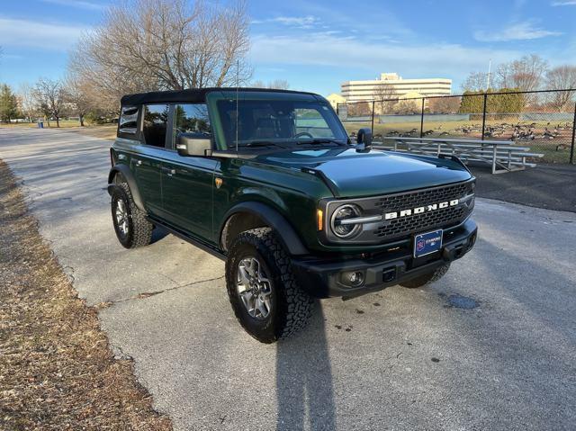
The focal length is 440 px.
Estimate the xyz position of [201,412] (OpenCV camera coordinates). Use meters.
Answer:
(-0.51, 1.15, 2.59)

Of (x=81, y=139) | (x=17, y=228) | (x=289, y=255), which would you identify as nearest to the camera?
(x=289, y=255)

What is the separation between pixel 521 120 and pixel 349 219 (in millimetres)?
25337

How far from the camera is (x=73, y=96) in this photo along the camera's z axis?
178 ft

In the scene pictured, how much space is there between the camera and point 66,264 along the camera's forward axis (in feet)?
17.0

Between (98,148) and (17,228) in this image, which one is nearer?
(17,228)

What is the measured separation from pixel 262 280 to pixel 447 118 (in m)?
33.0

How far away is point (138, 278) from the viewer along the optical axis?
15.5 feet

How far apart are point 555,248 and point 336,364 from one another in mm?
3929

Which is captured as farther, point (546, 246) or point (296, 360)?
point (546, 246)

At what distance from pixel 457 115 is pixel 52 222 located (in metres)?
29.3

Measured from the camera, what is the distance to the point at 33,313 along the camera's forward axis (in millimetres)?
3871

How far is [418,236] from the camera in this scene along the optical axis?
10.3 ft

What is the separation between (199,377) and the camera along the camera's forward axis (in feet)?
9.62

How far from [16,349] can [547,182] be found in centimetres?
1075

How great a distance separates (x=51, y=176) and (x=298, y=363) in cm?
1223

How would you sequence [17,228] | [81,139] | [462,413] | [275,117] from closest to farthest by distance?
[462,413] → [275,117] → [17,228] → [81,139]

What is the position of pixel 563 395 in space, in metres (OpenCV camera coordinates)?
(1.67, 1.09, 2.68)

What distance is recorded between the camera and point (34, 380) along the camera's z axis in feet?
9.48

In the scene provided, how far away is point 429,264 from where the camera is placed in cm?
326

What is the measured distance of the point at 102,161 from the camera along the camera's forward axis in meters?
16.7

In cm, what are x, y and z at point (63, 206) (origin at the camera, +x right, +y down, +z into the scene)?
(-431, -17, 849)

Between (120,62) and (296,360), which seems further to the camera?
(120,62)
